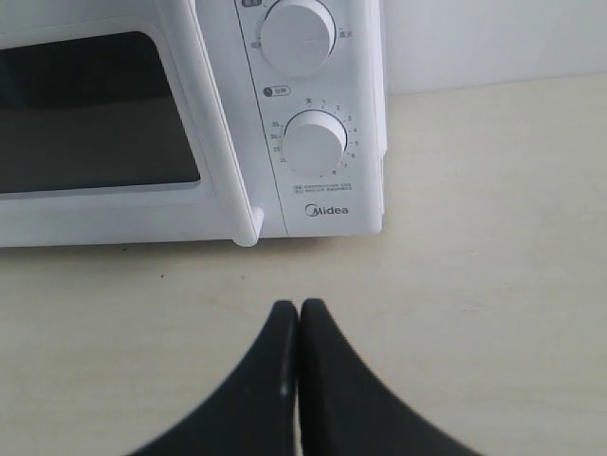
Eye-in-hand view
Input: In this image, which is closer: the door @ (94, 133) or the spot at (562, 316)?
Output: the spot at (562, 316)
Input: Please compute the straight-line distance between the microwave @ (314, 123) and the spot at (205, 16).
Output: approx. 0.097 m
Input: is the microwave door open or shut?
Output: shut
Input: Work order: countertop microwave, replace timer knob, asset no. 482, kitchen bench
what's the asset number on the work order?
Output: The asset number is 482.
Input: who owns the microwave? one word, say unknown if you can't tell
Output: unknown
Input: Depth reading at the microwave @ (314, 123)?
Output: approx. 0.315 m
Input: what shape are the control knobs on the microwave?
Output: round
